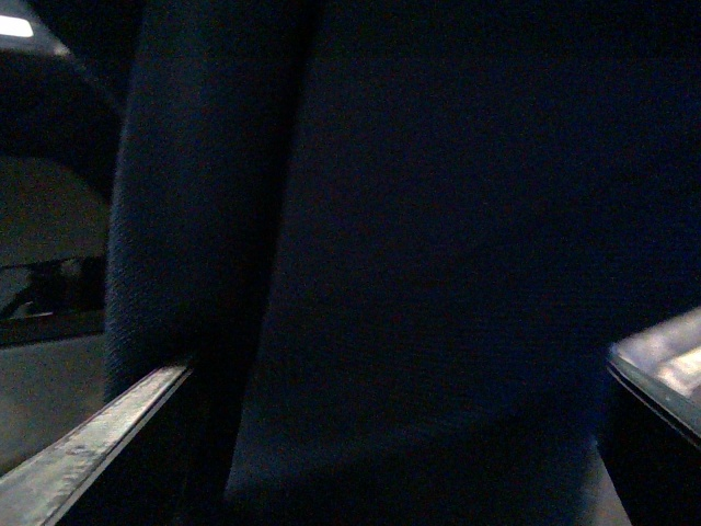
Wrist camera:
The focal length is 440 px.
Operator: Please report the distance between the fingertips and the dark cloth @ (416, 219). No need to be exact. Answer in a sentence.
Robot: The gap between the jaw tips and the dark cloth @ (416, 219) is about 3 centimeters.
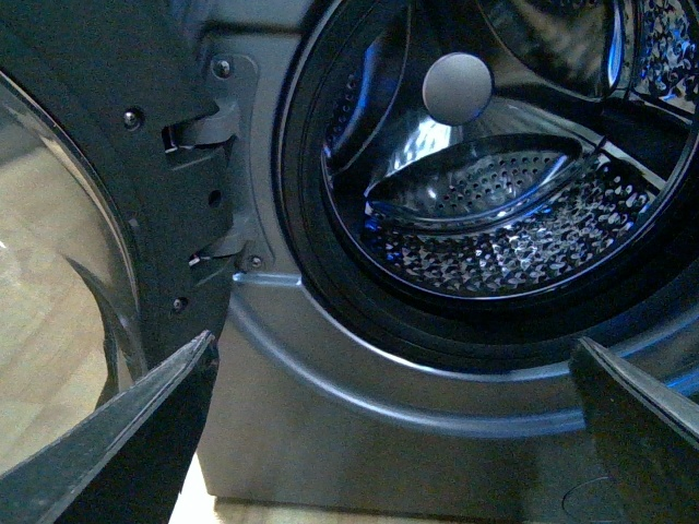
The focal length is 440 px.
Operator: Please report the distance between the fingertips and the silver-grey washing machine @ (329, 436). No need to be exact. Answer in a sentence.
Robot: The gap between the jaw tips and the silver-grey washing machine @ (329, 436) is about 39 centimeters.
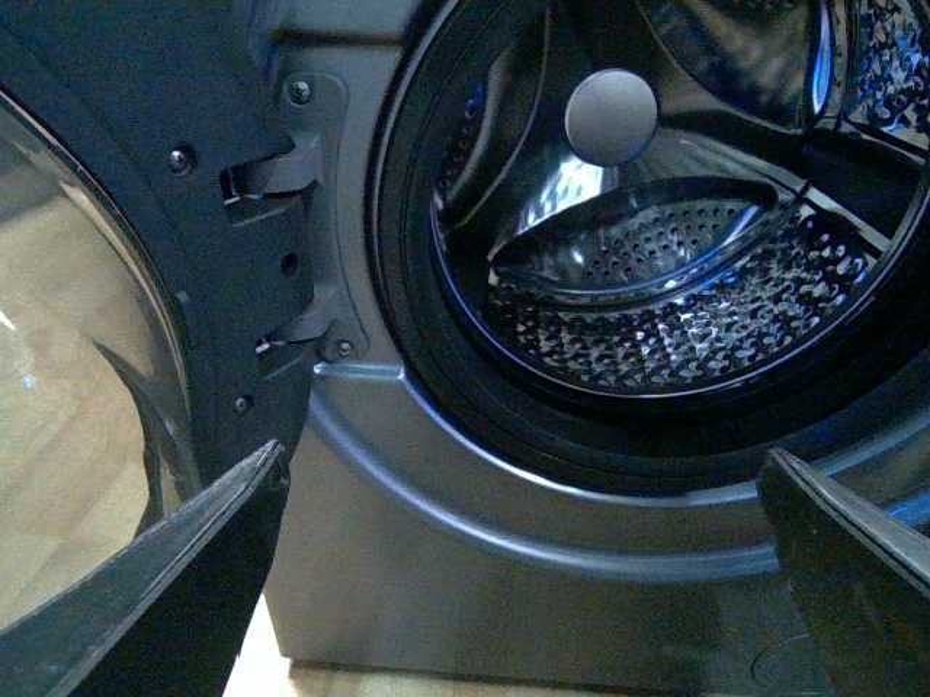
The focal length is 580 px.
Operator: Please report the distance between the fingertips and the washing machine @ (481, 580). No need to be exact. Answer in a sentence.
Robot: The gap between the jaw tips and the washing machine @ (481, 580) is about 39 centimeters.
